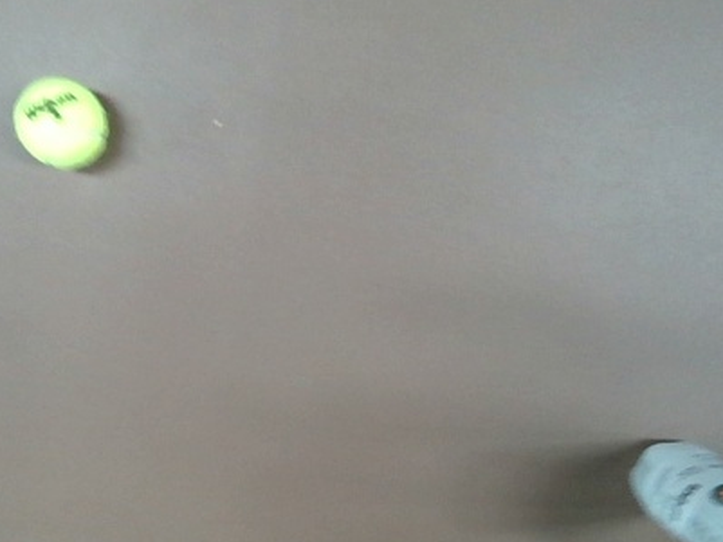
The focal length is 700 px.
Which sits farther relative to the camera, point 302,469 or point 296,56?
point 302,469

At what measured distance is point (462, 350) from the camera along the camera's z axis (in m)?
0.635

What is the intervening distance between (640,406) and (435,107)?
32.6 cm

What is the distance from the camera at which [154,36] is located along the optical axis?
1.899 ft

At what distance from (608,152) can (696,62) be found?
0.318ft

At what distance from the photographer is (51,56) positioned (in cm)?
57.3

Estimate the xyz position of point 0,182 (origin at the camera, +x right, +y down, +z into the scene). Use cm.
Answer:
(-31.1, -7.7, 58.1)

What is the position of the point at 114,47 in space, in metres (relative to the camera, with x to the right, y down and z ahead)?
(-0.205, -0.185, 0.577)

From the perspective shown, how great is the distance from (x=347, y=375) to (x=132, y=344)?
0.641ft

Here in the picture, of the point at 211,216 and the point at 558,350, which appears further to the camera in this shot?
the point at 558,350

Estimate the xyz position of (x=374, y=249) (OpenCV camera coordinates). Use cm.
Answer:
(0.9, -1.8, 61.7)

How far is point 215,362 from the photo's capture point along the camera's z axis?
0.616 meters

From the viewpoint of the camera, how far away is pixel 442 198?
0.616m

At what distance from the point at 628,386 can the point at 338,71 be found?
0.379 metres

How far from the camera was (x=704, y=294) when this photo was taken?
0.647 m

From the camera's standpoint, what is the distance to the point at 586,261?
634mm

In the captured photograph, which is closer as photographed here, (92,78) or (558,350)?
(92,78)

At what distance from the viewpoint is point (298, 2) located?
0.586 meters

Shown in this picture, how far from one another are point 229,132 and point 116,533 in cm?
38.9

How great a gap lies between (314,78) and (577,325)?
12.34 inches

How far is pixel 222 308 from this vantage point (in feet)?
2.004
